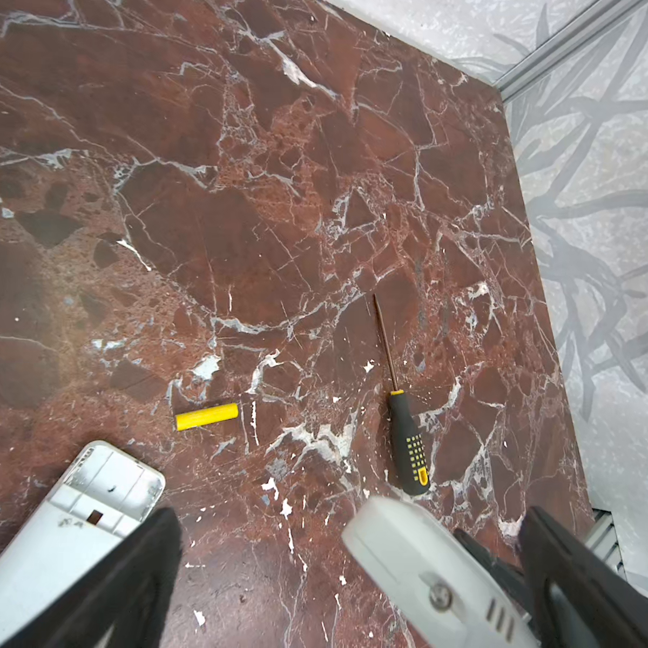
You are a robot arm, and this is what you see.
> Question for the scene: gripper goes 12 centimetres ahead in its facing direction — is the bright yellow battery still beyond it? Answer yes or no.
Yes
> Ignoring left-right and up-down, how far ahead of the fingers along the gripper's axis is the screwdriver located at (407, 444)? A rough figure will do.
20 centimetres
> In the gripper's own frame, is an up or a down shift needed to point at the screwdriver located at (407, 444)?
Down
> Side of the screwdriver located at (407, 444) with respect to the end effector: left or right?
Right
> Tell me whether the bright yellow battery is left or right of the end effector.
Left
